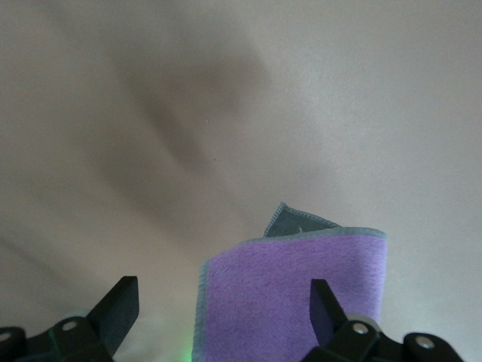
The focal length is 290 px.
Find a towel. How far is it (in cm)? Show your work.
Pixel: (253, 297)
Edge pixels: (199, 278), (382, 295)
Size in pixels = sqrt((382 - 199)^2 + (295 - 278)^2) = 184 px
Real size: about 12.0 cm
Distance = focal length * real size / size in pixels = 290 * 12.0 / 184 = 18.9 cm
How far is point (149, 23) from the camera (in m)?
0.28
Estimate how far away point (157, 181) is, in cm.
39.1
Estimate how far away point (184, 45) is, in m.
0.29
